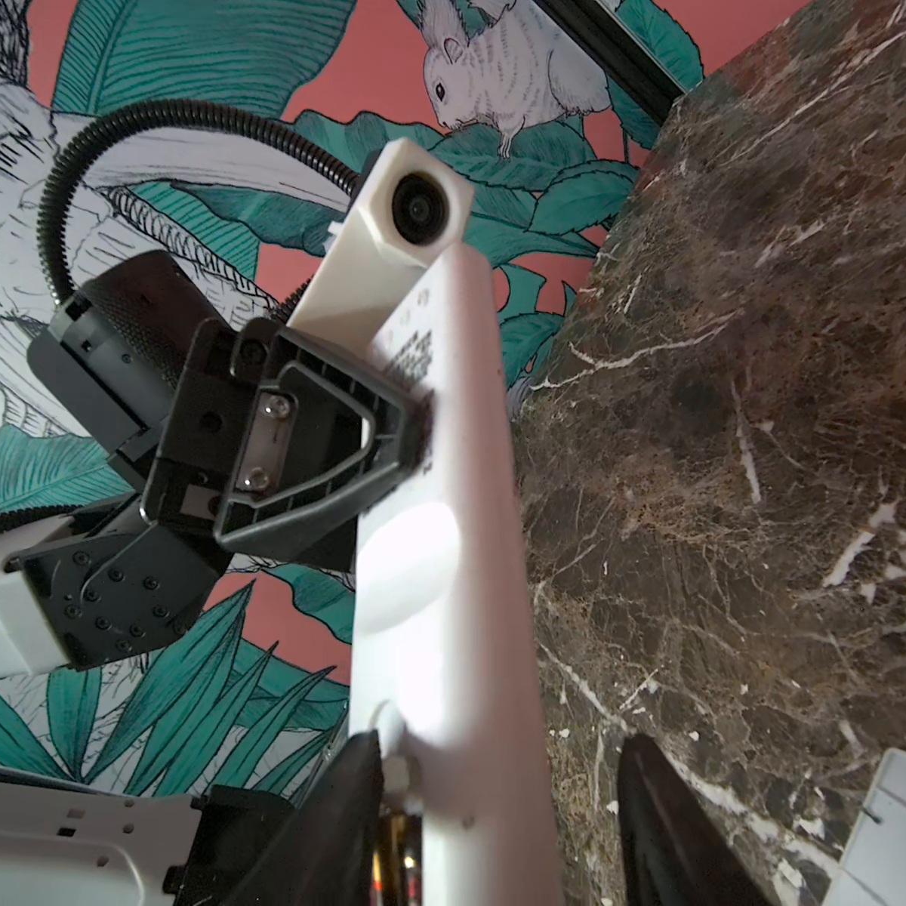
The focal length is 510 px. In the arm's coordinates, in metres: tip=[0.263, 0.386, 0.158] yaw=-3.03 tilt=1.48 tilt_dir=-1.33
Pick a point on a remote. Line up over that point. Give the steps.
Remote: at (445, 547)
Spot straight below the gripper: (491, 760)
Gap right in the image ≈ 0.019 m, ignoring height (the point only appears left of the landing spot because of the viewpoint)
Gap up in the image ≈ 0.023 m
Image right, in the arm's axes = (cos(yaw), sin(yaw)) = (cos(-3.03), sin(-3.03)) = (-0.994, -0.111)
Image up, in the arm's axes = (-sin(yaw), cos(yaw)) = (0.111, -0.994)
Move = gap right * image right + gap up * image up = 0.019 * (-0.994, -0.111) + 0.023 * (0.111, -0.994) = (-0.016, -0.025) m
Goal = tip + move = (0.263, 0.386) + (-0.016, -0.025) = (0.247, 0.361) m
Length of the move = sqrt((-0.016)^2 + (-0.025)^2) = 0.030 m
Lined up to begin with (within 0.02 m)? 0.030 >= 0.02, so no
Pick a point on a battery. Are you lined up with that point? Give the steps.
Battery: at (395, 850)
Spot straight below the gripper: (491, 760)
Gap right in the image ≈ -0.007 m
Gap up in the image ≈ -0.014 m
Image right, in the arm's axes = (cos(yaw), sin(yaw)) = (cos(-3.03), sin(-3.03)) = (-0.994, -0.111)
Image up, in the arm's axes = (-sin(yaw), cos(yaw)) = (0.111, -0.994)
Move = gap right * image right + gap up * image up = -0.007 * (-0.994, -0.111) + (-0.014) * (0.111, -0.994) = (0.005, 0.015) m
Goal = tip + move = (0.263, 0.386) + (0.005, 0.015) = (0.268, 0.401) m
Length of the move = sqrt(0.005^2 + 0.015^2) = 0.016 m
Lined up (within 0.02 m)? 0.016 < 0.02, so yes
